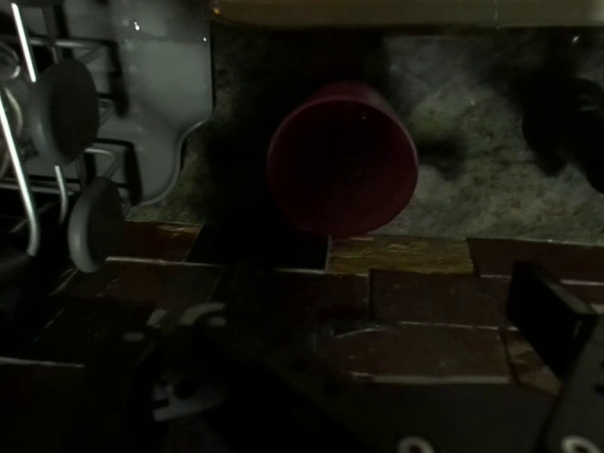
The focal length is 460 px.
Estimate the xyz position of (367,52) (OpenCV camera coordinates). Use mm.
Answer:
(40, -107, 284)

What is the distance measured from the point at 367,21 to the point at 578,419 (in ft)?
0.838

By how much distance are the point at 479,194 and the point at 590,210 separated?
0.074m

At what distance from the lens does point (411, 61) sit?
284 millimetres

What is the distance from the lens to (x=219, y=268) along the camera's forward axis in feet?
1.038

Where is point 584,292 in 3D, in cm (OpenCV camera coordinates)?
(17.2, 4.1, 28.5)

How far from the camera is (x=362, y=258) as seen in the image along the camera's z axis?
323mm

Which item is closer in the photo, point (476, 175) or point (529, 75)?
point (529, 75)

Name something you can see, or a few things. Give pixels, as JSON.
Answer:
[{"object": "pink cup", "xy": [343, 163]}]

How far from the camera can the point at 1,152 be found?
0.256m

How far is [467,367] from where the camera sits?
234mm

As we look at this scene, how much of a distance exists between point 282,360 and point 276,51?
9.42 inches

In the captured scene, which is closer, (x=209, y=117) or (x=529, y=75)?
(x=529, y=75)

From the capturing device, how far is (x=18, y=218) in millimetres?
299

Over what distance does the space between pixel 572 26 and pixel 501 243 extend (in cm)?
14.2

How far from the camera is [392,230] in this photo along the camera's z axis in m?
0.344

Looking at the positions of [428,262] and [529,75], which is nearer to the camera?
[529,75]

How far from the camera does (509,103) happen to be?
0.289 metres
